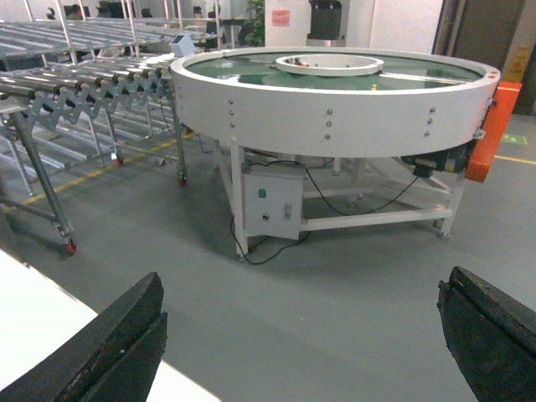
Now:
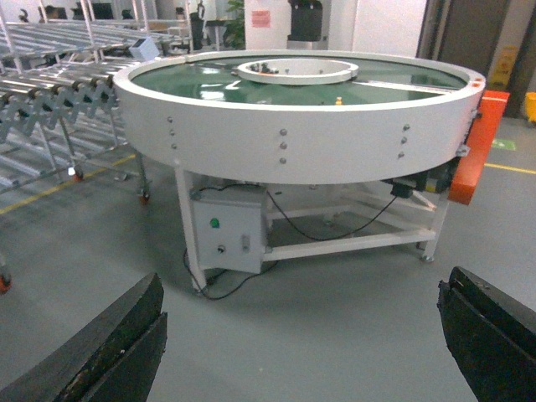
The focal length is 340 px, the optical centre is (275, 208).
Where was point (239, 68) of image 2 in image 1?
[277, 61]
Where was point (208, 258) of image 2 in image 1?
[253, 225]
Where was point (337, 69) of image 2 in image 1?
[363, 63]
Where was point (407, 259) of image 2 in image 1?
[425, 235]
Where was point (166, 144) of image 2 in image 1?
[225, 123]
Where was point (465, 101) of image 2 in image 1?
[482, 90]
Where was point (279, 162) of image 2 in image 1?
[324, 138]
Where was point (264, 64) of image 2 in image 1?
[296, 59]
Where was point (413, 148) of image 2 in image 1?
[437, 129]
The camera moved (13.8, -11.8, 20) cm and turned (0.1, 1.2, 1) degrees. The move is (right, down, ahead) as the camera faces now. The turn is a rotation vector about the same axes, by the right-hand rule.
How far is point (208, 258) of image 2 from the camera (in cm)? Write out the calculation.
Same point in image 1: (253, 225)
Lens distortion: small
Without the rotation = (253, 225) rotated by (-0.1, -1.2, -1) degrees = (246, 226)
Parallax in x = 246 - 208 = 38 px
Pixels from centre = 246 - 275 = -29 px
Depth = (focal length · move right - pixels from centre · move ahead) / parallax = (340 · 13.8 - (-29) · 20) / 38 = (4692 - (-580)) / 38 = 5272 / 38 = 138.7 cm
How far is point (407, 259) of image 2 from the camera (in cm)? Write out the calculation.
Same point in image 1: (425, 235)
Lens distortion: small
Without the rotation = (425, 235) rotated by (-0.1, -1.2, -1) degrees = (417, 233)
Parallax in y = 233 - 259 = -26 px
Pixels from centre = 233 - 208 = 25 px
Depth = (focal length · move down - pixels from centre · move ahead) / parallax = (340 · (-11.8) - 25 · 20) / (-26) = (-4012 - 500) / (-26) = -4512 / (-26) = 173.5 cm
